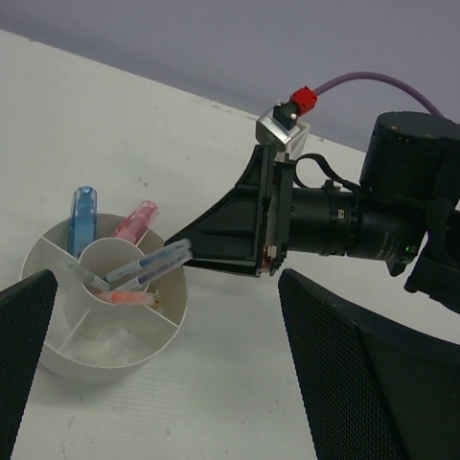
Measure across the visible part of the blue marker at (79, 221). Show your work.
Actual size ≈ 2.3 cm
Edge pixels: (70, 220), (96, 223)
Size in the image = √((96 − 70)² + (223 − 220)²) = 26 px
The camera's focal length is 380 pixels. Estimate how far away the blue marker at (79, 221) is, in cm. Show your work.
Depth = focal length × actual size / size in the image = 380 × 2.3 / 26 = 33.6 cm
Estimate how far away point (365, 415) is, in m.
0.085
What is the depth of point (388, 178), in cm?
27.8
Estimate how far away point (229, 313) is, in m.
0.465
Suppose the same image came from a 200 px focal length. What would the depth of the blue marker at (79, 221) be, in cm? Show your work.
Depth = focal length × actual size / size in the image = 200 × 2.3 / 26 = 17.7 cm
